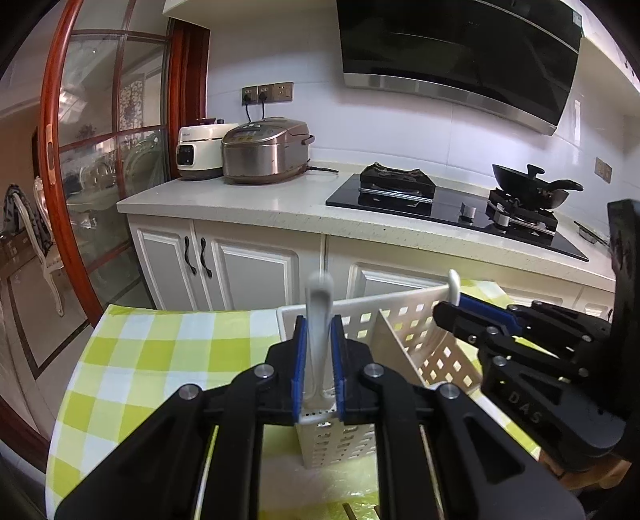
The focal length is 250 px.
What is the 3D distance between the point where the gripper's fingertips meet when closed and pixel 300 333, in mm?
28

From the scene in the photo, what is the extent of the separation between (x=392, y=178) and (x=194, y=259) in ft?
2.047

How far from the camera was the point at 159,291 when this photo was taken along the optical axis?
0.850 m

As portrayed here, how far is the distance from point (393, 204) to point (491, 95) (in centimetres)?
63.8

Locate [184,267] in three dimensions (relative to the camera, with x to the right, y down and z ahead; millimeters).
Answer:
(-438, 14, 718)

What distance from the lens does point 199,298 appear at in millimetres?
776

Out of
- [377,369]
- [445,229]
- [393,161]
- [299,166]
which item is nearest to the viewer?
[377,369]

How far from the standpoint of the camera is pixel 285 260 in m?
0.597

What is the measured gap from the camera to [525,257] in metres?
0.391

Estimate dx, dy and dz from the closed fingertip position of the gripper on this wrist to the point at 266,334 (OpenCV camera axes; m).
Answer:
(-0.074, 0.065, 0.201)

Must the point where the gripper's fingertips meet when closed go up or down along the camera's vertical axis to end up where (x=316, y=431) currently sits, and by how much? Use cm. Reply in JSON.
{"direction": "down", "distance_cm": 5.4}

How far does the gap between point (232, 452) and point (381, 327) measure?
0.150 m

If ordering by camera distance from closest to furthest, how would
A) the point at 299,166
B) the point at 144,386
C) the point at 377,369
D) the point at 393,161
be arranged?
1. the point at 377,369
2. the point at 144,386
3. the point at 299,166
4. the point at 393,161

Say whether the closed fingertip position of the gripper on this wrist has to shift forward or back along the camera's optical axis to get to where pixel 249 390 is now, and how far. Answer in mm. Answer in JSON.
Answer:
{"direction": "back", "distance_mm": 64}

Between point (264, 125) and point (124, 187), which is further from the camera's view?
point (124, 187)

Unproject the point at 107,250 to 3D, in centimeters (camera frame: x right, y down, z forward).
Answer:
(-91.8, -5.6, 77.4)

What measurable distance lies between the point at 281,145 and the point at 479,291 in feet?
2.145

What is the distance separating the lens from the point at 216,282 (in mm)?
704

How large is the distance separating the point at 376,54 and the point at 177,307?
1.194 metres

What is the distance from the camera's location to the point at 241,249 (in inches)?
24.56

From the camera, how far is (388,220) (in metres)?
0.482

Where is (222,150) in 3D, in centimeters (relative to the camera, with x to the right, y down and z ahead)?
(-31.1, -36.2, 69.1)

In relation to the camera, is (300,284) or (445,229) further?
(300,284)

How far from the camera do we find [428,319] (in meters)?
0.201

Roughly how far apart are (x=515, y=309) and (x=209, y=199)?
0.681 meters

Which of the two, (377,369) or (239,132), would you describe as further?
(239,132)

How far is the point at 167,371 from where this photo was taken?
0.254 m
